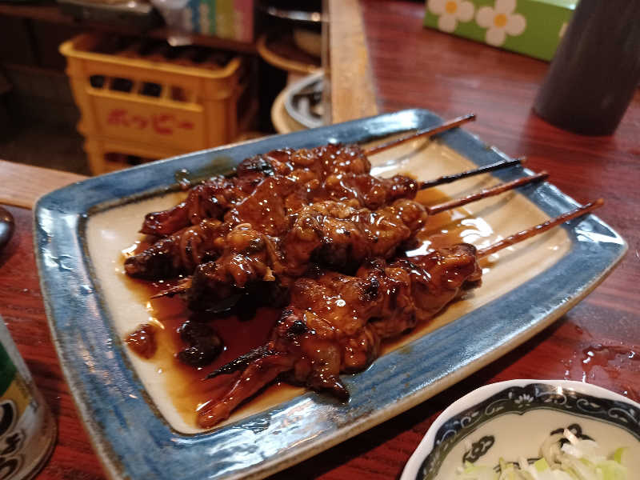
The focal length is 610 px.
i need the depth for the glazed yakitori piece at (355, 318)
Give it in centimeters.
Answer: 19.5 cm
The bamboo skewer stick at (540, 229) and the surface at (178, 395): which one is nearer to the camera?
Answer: The surface at (178, 395)
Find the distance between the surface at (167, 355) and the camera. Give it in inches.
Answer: 7.7 in
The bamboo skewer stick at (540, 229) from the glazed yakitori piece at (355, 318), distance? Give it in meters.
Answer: 0.093 m
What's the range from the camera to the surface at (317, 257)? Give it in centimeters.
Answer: 21.3 cm
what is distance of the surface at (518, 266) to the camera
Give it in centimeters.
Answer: 24.4 cm
